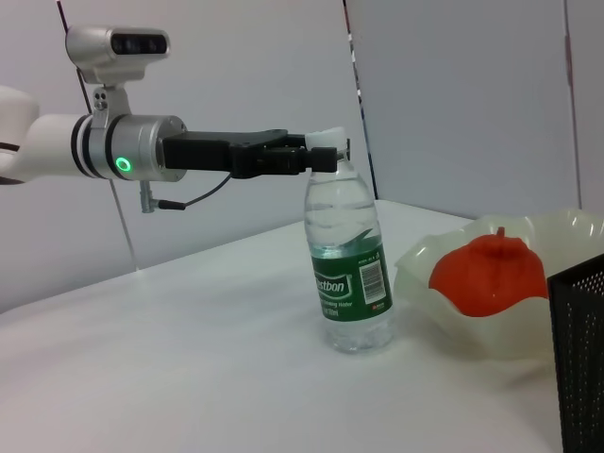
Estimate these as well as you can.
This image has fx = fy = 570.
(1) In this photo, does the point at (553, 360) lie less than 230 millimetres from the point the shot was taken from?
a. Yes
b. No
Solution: b
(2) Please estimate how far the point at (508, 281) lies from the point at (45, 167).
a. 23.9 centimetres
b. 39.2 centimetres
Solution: b
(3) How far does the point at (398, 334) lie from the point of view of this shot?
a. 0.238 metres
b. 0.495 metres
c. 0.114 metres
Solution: b
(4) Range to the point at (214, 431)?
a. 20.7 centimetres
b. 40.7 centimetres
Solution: b
